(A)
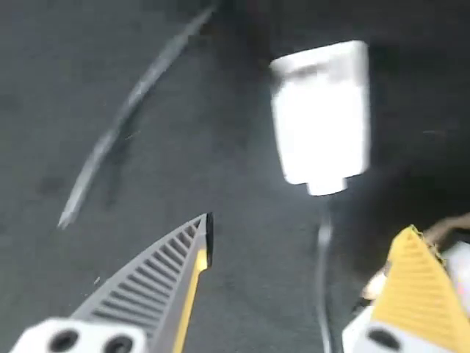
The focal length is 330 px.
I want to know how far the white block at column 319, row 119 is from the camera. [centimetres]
14.1 cm
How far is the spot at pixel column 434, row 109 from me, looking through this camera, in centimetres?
13.4 cm
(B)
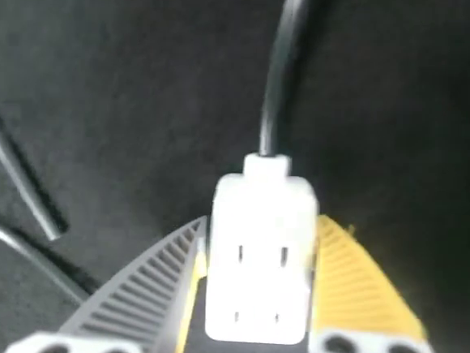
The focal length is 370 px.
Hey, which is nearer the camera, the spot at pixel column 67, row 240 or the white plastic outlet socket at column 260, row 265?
The white plastic outlet socket at column 260, row 265
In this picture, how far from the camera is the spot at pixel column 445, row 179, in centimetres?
11.4 cm
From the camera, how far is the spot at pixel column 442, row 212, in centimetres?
11.7 cm
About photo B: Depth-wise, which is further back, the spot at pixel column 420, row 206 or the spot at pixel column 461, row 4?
The spot at pixel column 420, row 206
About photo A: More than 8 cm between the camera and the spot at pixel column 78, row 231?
Yes
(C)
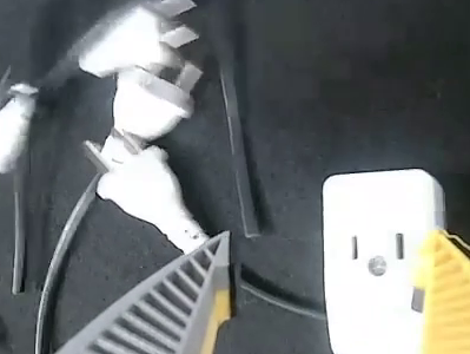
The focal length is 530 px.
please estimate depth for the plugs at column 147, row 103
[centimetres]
19.8 cm
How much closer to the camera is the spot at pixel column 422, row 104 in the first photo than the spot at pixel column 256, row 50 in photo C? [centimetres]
5.3 cm
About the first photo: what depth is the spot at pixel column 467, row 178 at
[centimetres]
14.0 cm
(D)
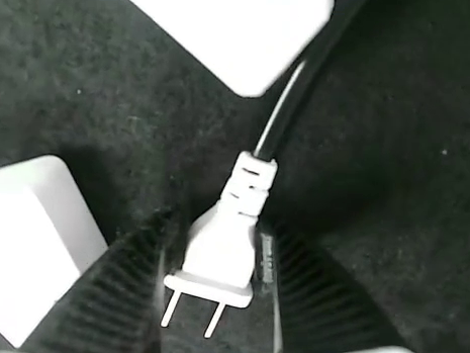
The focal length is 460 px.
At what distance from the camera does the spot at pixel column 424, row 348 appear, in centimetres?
12.6 cm
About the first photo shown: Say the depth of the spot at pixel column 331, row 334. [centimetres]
18.0 cm
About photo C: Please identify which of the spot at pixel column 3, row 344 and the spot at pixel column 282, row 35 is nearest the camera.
The spot at pixel column 282, row 35
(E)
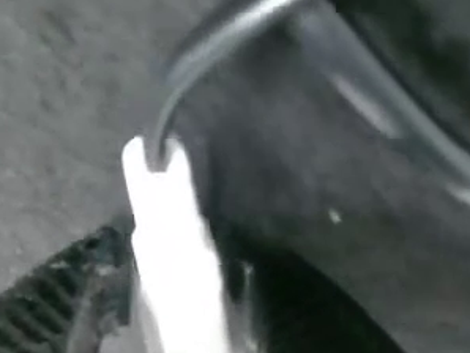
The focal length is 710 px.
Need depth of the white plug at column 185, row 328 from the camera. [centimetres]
11.0 cm
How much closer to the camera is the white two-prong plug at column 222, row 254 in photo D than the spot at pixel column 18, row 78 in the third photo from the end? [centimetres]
13.4 cm
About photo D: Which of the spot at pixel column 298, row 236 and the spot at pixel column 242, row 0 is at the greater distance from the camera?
The spot at pixel column 298, row 236
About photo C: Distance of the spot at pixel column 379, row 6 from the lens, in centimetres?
16.6 cm
